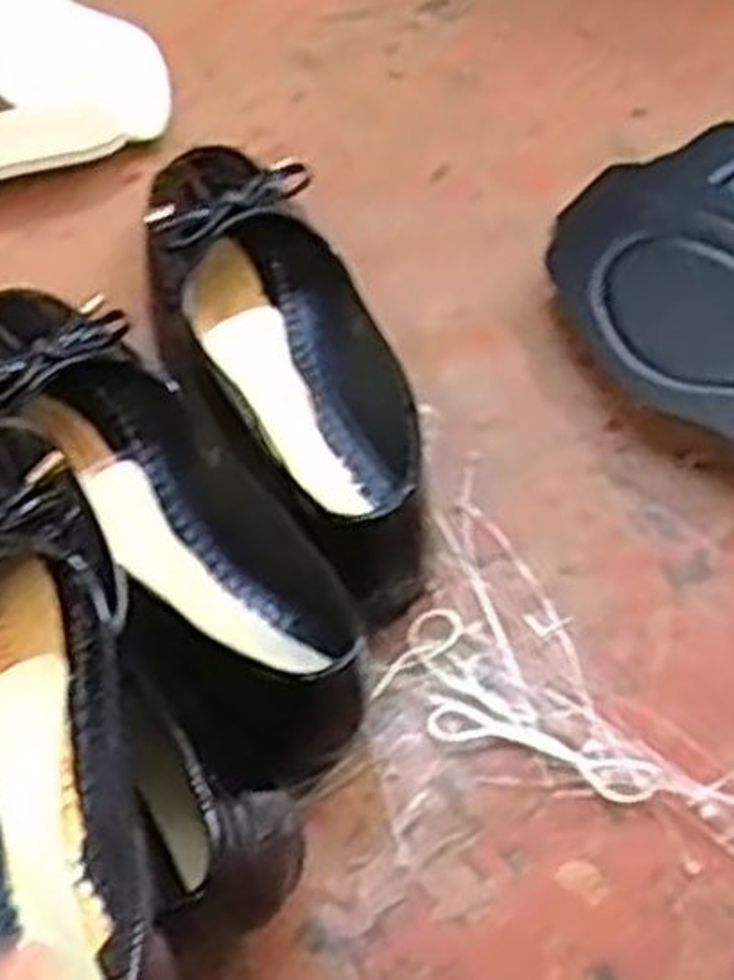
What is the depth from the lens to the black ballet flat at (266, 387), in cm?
52.8
